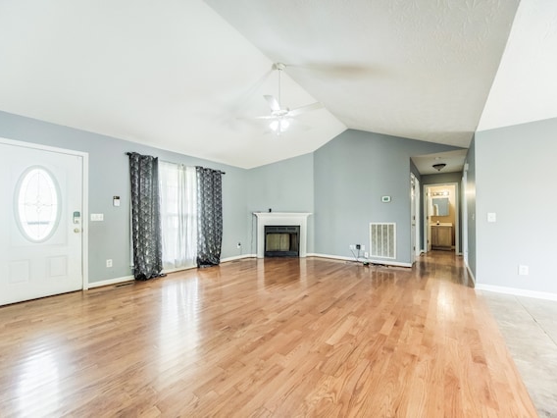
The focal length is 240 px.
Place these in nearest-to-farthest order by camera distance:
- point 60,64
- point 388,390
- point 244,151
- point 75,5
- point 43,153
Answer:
point 388,390
point 75,5
point 60,64
point 43,153
point 244,151

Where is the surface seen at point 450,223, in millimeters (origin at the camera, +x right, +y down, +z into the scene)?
(5579, 465, 7911)

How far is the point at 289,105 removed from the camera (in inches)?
168

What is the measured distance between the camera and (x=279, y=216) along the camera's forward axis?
6.46 meters

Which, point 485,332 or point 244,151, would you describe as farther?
point 244,151

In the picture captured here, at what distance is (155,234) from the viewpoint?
14.7 ft

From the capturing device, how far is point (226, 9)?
7.44ft

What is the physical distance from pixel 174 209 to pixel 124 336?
2948 millimetres

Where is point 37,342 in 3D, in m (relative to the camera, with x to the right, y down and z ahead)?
(-2.13, 1.18, 2.16)

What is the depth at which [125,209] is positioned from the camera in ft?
13.7

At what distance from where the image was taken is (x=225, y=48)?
278 cm

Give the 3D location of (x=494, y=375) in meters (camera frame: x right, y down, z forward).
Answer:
(1.49, 1.15, 1.68)

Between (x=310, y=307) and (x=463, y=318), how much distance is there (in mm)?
1625

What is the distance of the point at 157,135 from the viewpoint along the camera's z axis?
4.22m

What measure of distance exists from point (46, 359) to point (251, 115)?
3.90m

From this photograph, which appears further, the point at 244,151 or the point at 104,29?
the point at 244,151

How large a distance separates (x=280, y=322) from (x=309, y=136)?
423 cm

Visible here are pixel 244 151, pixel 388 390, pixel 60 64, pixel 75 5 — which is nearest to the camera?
pixel 388 390

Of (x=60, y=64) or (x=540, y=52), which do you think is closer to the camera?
(x=540, y=52)

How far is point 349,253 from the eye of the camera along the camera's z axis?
5.84m

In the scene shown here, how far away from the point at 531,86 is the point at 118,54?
4.40m

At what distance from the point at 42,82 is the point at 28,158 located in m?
1.12

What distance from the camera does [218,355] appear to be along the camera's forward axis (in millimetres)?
1940
